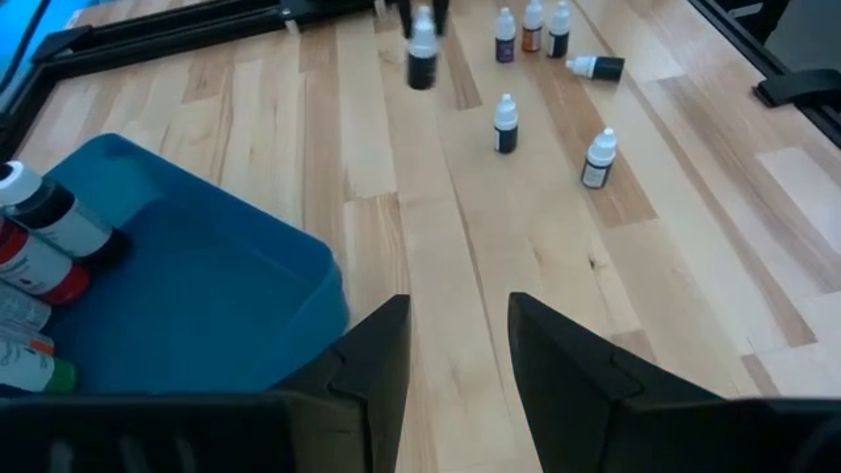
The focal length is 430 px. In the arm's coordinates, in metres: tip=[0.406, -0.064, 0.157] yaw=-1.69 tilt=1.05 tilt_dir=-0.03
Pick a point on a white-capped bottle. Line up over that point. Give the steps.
White-capped bottle: at (559, 25)
Where the gripper would land: (486, 458)
Offset right in the image ≈ 0.099 m
Offset up in the image ≈ 0.340 m
Image right, in the arm's axes = (cos(yaw), sin(yaw)) = (cos(-1.69), sin(-1.69)) = (-0.119, -0.993)
Image up, in the arm's axes = (-sin(yaw), cos(yaw)) = (0.993, -0.119)
Move = offset right × image right + offset up × image up = 0.099 × (-0.119, -0.993) + 0.340 × (0.993, -0.119) = (0.326, -0.139) m
Target = tip + move = (0.406, -0.064) + (0.326, -0.139) = (0.732, -0.203) m
Length of the move = √(0.326² + (-0.139)²) = 0.354 m
Lined up before moving (within 0.02 m)? 0.354 ≥ 0.02, so no
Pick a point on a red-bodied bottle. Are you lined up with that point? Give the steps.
Red-bodied bottle: at (36, 268)
Where the gripper would land: (486, 458)
Offset right in the image ≈ -0.297 m
Offset up in the image ≈ 0.116 m
Image right, in the arm's axes = (cos(yaw), sin(yaw)) = (cos(-1.69), sin(-1.69)) = (-0.119, -0.993)
Image up, in the arm's axes = (-sin(yaw), cos(yaw)) = (0.993, -0.119)
Move = offset right × image right + offset up × image up = -0.297 × (-0.119, -0.993) + 0.116 × (0.993, -0.119) = (0.151, 0.281) m
Target = tip + move = (0.406, -0.064) + (0.151, 0.281) = (0.557, 0.217) m
Length of the move = √(0.151² + 0.281²) = 0.319 m
Lined up (within 0.02 m)? 0.319 ≥ 0.02, so no
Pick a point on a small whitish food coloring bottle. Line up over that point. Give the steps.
Small whitish food coloring bottle: at (602, 149)
Where the gripper would land: (486, 458)
Offset right in the image ≈ 0.096 m
Offset up in the image ≈ 0.176 m
Image right, in the arm's axes = (cos(yaw), sin(yaw)) = (cos(-1.69), sin(-1.69)) = (-0.119, -0.993)
Image up, in the arm's axes = (-sin(yaw), cos(yaw)) = (0.993, -0.119)
Move = offset right × image right + offset up × image up = 0.096 × (-0.119, -0.993) + 0.176 × (0.993, -0.119) = (0.163, -0.116) m
Target = tip + move = (0.406, -0.064) + (0.163, -0.116) = (0.569, -0.180) m
Length of the move = √(0.163² + (-0.116)²) = 0.200 m
Lined up before moving (within 0.02 m)? 0.200 ≥ 0.02, so no
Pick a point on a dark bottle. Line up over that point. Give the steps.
Dark bottle: at (42, 204)
Where the gripper would land: (486, 458)
Offset right in the image ≈ -0.278 m
Offset up in the image ≈ 0.143 m
Image right, in the arm's axes = (cos(yaw), sin(yaw)) = (cos(-1.69), sin(-1.69)) = (-0.119, -0.993)
Image up, in the arm's axes = (-sin(yaw), cos(yaw)) = (0.993, -0.119)
Move = offset right × image right + offset up × image up = -0.278 × (-0.119, -0.993) + 0.143 × (0.993, -0.119) = (0.175, 0.259) m
Target = tip + move = (0.406, -0.064) + (0.175, 0.259) = (0.581, 0.195) m
Length of the move = √(0.175² + 0.259²) = 0.313 m
Lined up before moving (within 0.02 m)? 0.313 ≥ 0.02, so no
